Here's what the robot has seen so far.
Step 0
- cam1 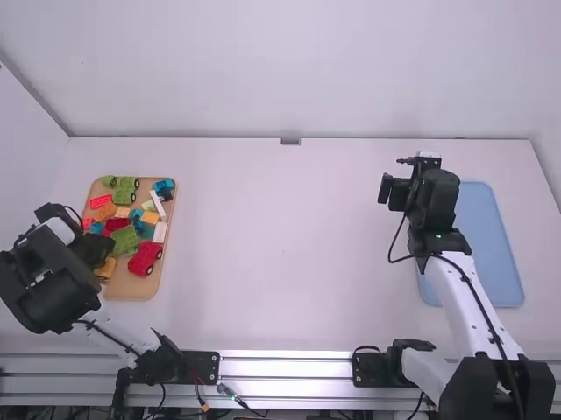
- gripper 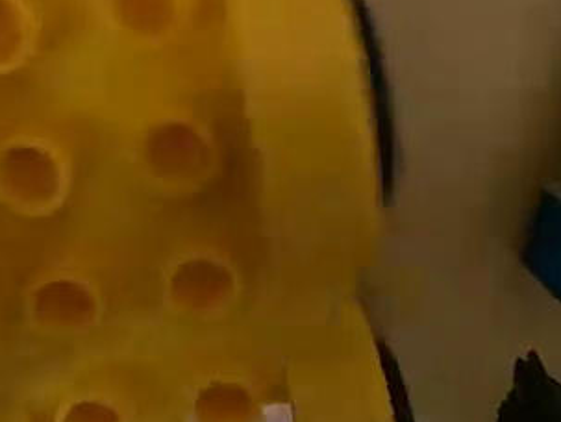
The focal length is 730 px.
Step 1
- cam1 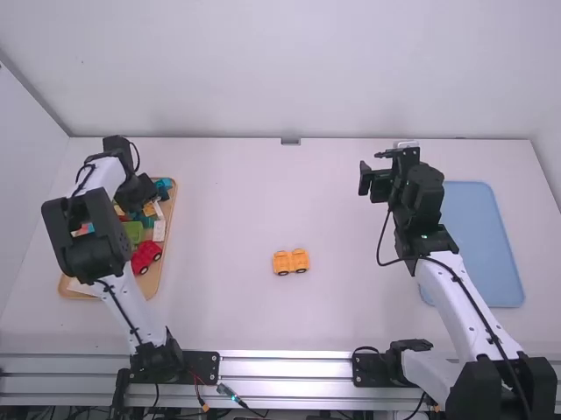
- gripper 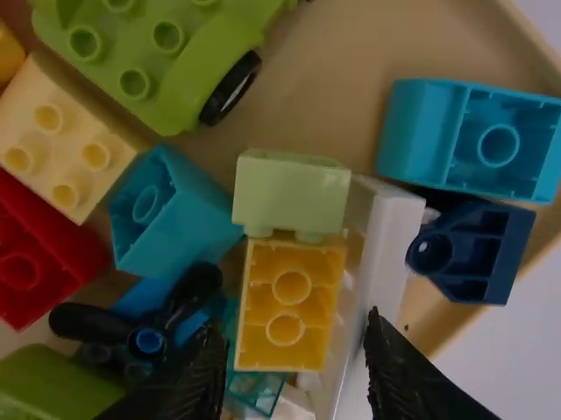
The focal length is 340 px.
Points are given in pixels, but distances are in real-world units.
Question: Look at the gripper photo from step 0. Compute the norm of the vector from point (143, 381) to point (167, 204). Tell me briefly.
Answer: 21 millimetres

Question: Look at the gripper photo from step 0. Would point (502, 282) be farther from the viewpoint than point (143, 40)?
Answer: Yes

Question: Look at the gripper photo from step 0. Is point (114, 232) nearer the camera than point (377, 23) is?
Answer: Yes

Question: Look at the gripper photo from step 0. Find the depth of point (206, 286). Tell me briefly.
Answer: Approximately 79 millimetres.

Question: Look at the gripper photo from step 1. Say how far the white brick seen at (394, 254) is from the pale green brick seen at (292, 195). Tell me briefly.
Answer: Around 33 millimetres.

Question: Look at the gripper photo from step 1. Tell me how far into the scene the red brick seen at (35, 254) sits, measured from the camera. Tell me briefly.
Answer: About 112 millimetres from the camera.

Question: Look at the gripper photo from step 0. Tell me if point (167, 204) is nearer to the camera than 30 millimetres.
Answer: No

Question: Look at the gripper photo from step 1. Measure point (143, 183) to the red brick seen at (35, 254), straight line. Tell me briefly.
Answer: Somewhere around 42 millimetres.

